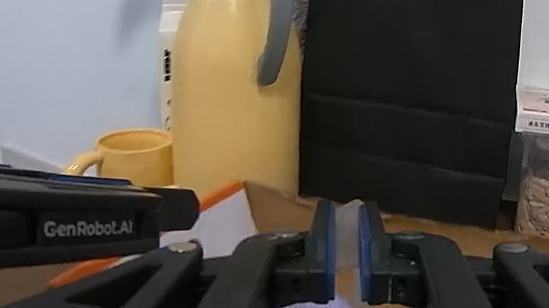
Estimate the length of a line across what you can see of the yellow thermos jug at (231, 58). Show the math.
Physical size ≈ 13.1 cm
Endpoints: (173, 58), (300, 58)
Size in pixels = 300 - 173 = 127 px
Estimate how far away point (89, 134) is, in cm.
91.2
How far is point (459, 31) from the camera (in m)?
0.501
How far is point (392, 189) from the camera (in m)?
0.549
